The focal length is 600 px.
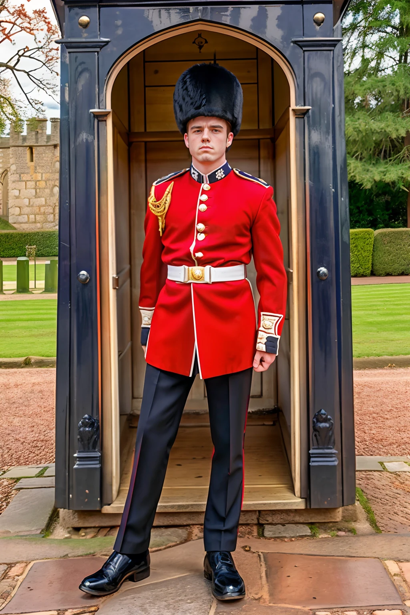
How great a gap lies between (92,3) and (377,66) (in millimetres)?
14156

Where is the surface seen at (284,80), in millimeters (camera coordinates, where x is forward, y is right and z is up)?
(2926, 383, 1100)

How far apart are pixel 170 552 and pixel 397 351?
489 centimetres

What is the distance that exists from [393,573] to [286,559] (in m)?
0.37

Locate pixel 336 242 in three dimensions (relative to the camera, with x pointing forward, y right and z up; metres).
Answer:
(2.44, 0.53, 0.26)

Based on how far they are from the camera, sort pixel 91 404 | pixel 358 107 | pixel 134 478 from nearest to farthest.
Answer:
pixel 134 478 → pixel 91 404 → pixel 358 107

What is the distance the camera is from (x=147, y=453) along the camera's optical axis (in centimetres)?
204

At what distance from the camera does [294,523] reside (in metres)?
2.54

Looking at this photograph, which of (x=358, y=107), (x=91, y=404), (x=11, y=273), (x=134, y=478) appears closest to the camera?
(x=134, y=478)

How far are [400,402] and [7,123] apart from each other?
28.7ft

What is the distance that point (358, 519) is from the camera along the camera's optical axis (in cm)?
258

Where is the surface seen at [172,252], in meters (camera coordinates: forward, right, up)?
(2.14, -0.12, 0.19)

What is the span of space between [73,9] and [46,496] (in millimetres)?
2161

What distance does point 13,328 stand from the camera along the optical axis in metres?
7.73

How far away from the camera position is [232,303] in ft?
6.78

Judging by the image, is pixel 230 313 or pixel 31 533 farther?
pixel 31 533

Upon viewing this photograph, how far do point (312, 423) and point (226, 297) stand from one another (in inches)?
28.9

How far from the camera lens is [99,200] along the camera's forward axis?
2418mm

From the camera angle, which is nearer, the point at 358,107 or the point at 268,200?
the point at 268,200

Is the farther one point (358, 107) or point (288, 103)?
point (358, 107)

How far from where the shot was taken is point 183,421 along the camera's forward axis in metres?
3.57

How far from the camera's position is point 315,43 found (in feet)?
7.77

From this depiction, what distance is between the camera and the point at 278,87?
3.18 m
